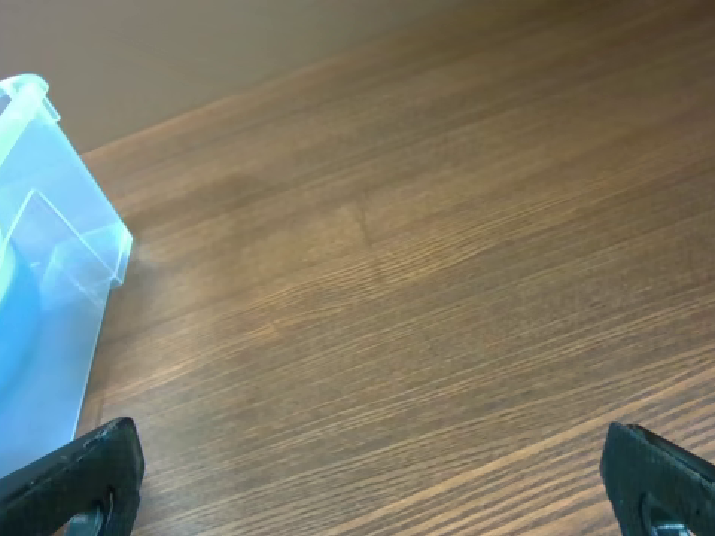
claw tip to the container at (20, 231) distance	28.1 cm
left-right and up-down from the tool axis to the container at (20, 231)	left 21.0 cm, then down 2.5 cm
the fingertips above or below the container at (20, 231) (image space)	below
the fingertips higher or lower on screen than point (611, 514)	higher
